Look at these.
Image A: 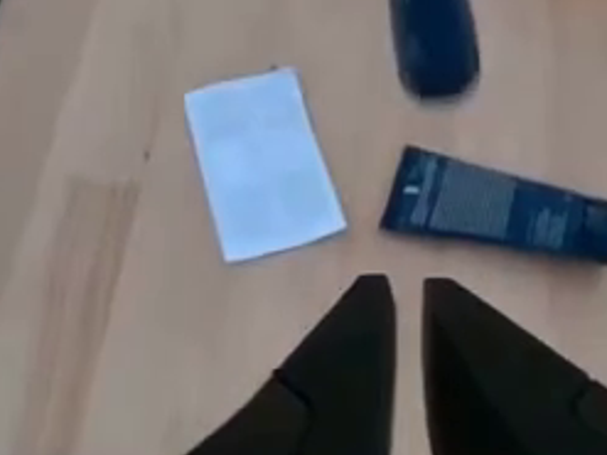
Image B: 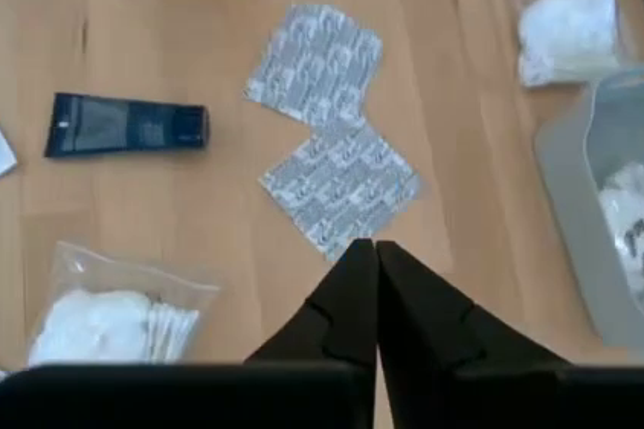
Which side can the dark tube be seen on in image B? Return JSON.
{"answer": "left"}
